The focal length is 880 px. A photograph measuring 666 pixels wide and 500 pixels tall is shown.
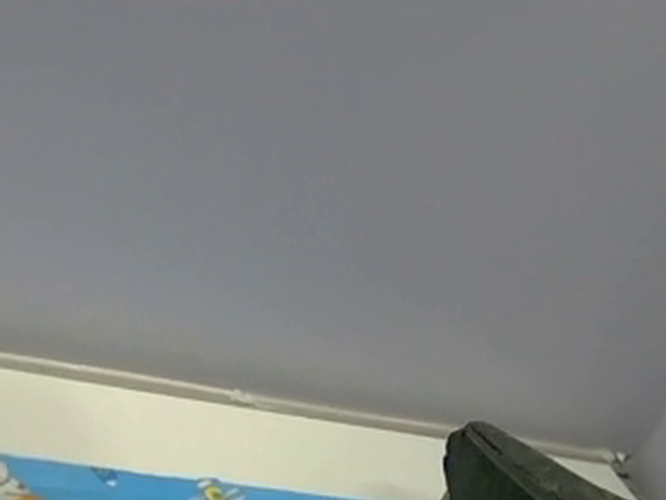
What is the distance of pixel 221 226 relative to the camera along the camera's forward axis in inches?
31.95

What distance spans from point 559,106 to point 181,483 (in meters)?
0.486

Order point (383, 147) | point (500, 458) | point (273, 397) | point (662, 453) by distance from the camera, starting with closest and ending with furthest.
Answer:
point (500, 458)
point (383, 147)
point (273, 397)
point (662, 453)

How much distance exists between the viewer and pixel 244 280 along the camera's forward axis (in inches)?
33.43

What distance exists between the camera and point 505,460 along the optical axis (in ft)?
0.409

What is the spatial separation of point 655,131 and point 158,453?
567mm

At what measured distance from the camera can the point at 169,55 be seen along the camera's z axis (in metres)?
0.714

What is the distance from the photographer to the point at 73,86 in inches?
27.69

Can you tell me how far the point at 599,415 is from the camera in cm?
110.6

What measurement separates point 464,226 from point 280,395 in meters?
0.261

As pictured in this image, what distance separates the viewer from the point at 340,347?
929mm

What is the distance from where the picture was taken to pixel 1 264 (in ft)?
2.508

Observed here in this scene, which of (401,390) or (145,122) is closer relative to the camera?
(145,122)

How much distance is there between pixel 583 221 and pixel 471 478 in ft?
2.724

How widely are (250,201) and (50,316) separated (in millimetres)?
217

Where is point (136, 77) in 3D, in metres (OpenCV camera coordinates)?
(-0.160, -0.138, 0.716)

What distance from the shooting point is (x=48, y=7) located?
2.189ft

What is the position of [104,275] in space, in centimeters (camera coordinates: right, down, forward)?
(-21.2, 2.4, 80.1)

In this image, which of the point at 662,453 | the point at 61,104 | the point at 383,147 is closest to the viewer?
the point at 61,104

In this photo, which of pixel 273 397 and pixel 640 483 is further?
pixel 640 483

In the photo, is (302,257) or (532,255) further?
(532,255)

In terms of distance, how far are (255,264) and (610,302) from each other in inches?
16.42

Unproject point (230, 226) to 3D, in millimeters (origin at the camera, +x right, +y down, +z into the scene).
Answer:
(-95, -21, 815)
